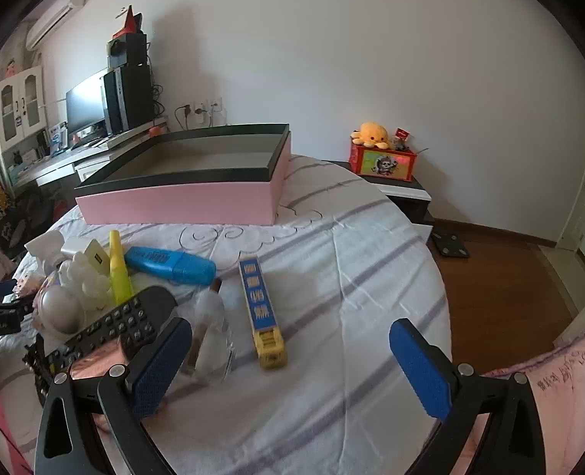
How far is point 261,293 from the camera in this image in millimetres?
140

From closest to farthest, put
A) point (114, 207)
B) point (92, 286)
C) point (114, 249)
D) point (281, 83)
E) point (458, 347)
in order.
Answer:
point (92, 286), point (114, 249), point (114, 207), point (458, 347), point (281, 83)

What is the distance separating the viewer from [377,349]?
12.3 centimetres

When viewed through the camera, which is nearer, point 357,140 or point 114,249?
point 114,249

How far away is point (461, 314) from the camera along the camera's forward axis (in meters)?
0.93

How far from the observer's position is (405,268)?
0.18m

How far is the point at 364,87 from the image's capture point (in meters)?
1.02

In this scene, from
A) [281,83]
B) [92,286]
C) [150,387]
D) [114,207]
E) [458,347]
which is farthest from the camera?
[281,83]

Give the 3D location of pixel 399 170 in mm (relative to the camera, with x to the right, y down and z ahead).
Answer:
(540, -344, 1084)

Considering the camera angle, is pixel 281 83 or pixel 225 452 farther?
pixel 281 83

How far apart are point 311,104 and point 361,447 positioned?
1307mm

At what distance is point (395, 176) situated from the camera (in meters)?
1.11

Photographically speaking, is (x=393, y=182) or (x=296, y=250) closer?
(x=296, y=250)

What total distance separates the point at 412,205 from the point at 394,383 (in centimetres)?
109.2

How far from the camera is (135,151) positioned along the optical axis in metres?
0.34

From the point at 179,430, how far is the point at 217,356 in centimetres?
5.1

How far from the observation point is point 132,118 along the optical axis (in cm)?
89.2

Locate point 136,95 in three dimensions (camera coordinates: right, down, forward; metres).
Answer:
(-0.798, -0.755, 0.862)

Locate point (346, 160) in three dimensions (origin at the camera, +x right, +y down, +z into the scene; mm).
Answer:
(307, -440, 1284)

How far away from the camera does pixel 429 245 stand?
52.35 inches

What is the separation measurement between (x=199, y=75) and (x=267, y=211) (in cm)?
127.8

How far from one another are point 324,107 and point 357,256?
1.17 metres

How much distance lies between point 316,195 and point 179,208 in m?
0.15
